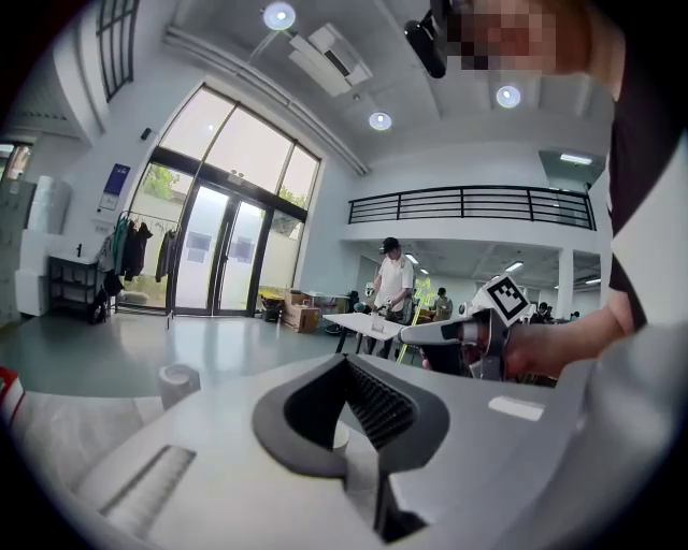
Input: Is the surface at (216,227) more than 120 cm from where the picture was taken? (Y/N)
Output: Y.
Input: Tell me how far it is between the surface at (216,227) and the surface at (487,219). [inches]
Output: 198.2
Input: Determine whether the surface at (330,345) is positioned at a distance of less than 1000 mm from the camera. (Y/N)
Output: N.
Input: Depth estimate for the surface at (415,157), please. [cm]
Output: 359.5
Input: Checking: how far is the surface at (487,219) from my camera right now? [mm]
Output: 2422
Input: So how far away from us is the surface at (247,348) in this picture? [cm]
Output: 186.1
